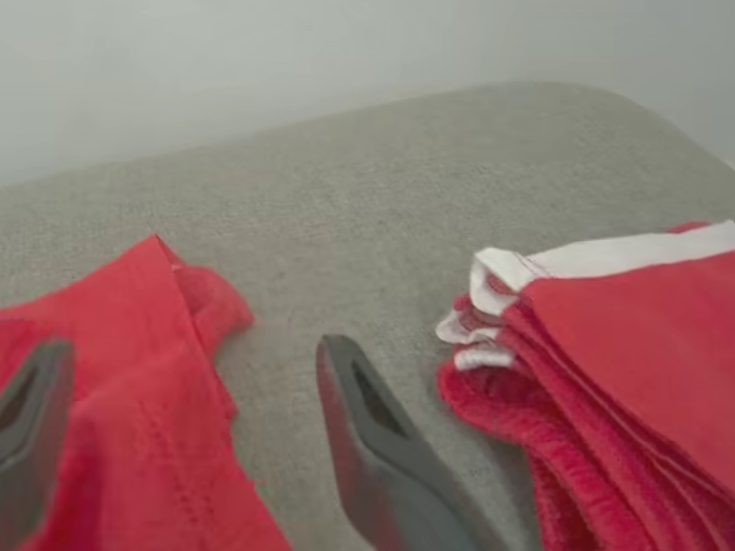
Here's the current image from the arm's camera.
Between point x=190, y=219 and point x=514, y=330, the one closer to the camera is point x=514, y=330.
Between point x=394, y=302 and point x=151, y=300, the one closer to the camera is point x=151, y=300.
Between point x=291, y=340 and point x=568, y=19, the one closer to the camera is point x=291, y=340.
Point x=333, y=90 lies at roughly 50 centimetres from the camera.
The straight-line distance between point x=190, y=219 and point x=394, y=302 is 11 centimetres.
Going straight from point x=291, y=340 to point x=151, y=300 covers 6 centimetres.
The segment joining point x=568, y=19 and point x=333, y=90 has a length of 19 centimetres.
